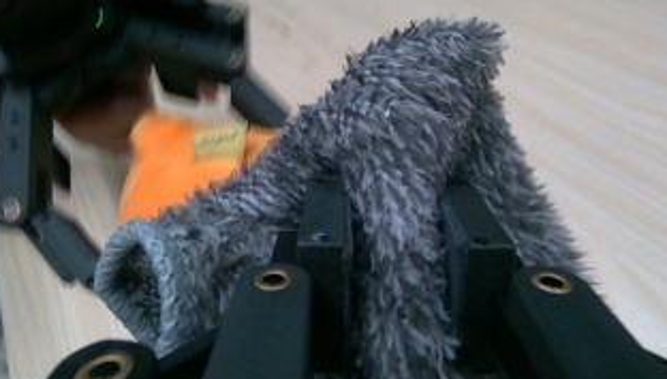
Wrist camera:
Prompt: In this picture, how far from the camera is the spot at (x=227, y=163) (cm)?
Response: about 13.5 cm

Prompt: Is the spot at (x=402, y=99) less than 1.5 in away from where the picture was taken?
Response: no

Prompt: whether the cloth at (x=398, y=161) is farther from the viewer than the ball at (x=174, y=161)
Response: no

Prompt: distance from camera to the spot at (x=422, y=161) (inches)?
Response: about 3.5 in

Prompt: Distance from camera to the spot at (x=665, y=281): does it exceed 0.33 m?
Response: no

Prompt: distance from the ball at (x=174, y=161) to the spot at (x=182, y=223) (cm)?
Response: about 5.1 cm

